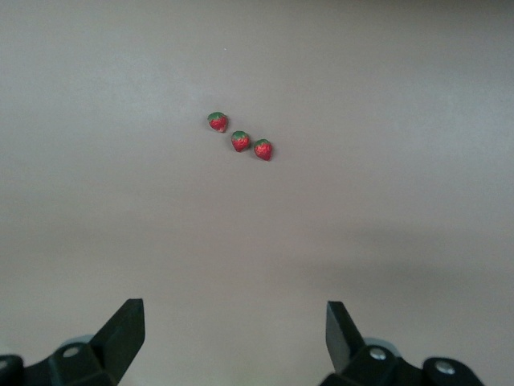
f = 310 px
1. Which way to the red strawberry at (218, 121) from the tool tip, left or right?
Left
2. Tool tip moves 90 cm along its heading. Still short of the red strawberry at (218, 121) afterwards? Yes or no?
No
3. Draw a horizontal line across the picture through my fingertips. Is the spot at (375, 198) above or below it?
Above
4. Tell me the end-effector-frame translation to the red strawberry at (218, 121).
5.6 cm to the left; 14.3 cm up; 40.2 cm forward
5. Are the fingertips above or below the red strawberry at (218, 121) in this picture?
Below
